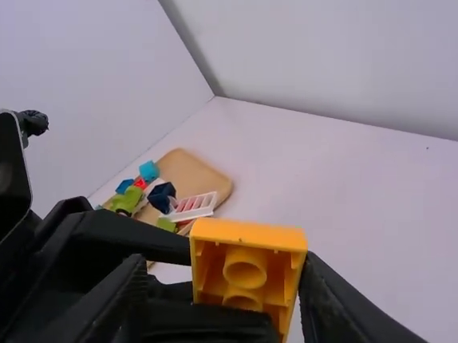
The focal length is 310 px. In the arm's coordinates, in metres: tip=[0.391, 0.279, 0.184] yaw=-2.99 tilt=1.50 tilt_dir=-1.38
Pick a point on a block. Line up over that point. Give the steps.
Block: at (249, 259)
Going straight down, the gripper lands at: (221, 270)
Offset right in the image ≈ 0.011 m
Offset up in the image ≈ -0.003 m
Image right, in the arm's axes = (cos(yaw), sin(yaw)) = (cos(-2.99), sin(-2.99)) = (-0.989, -0.151)
Image up, in the arm's axes = (-sin(yaw), cos(yaw)) = (0.151, -0.989)
Move = offset right * image right + offset up * image up = 0.011 * (-0.989, -0.151) + (-0.003) * (0.151, -0.989) = (-0.011, 0.001) m
New position = tip + move = (0.391, 0.279) + (-0.011, 0.001) = (0.380, 0.280) m
Length of the move = sqrt((-0.011)^2 + 0.001^2) = 0.011 m
Already lined up (within 0.02 m)? 0.011 < 0.02, so yes
